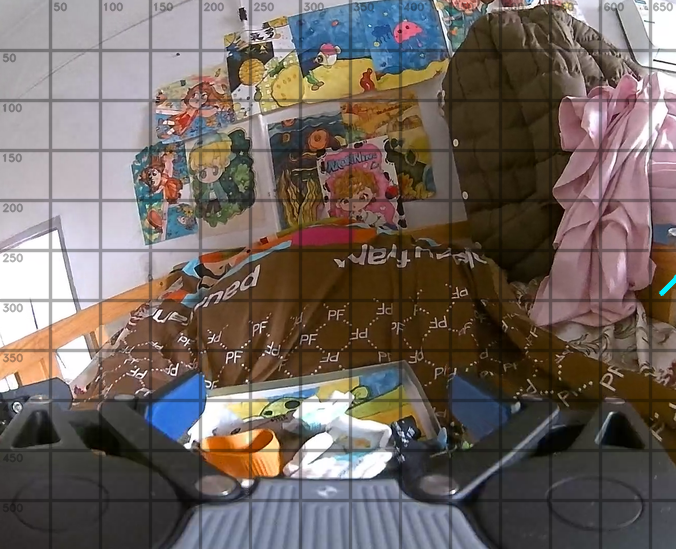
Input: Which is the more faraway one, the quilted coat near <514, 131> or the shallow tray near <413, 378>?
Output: the quilted coat
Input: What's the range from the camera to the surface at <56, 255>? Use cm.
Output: 144.9 centimetres
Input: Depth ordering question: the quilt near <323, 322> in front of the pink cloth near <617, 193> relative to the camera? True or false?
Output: false
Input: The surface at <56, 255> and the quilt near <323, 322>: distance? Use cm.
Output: 148.8 centimetres
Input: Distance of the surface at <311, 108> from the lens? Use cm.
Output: 121.8 centimetres
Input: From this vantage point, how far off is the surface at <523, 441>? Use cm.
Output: 6.6 centimetres
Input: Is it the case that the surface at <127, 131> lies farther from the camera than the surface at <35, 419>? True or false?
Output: true
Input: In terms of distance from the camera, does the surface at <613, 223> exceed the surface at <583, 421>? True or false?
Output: true
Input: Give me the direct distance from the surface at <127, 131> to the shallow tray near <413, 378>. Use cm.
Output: 141.8 centimetres
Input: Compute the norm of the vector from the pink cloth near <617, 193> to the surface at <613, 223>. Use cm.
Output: 5.0 centimetres
